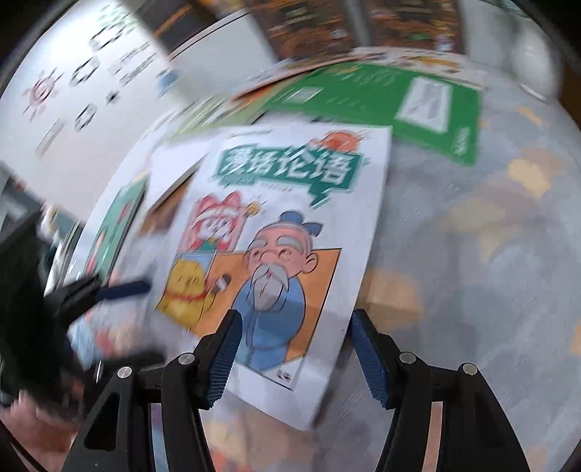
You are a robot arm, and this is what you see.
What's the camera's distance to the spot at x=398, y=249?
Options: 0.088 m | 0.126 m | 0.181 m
0.126 m
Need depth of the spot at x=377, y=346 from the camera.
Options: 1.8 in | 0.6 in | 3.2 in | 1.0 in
3.2 in
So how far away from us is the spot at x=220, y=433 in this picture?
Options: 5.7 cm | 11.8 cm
11.8 cm
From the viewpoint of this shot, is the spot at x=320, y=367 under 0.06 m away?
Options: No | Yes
No
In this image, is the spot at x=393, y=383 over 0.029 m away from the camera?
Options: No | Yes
Yes
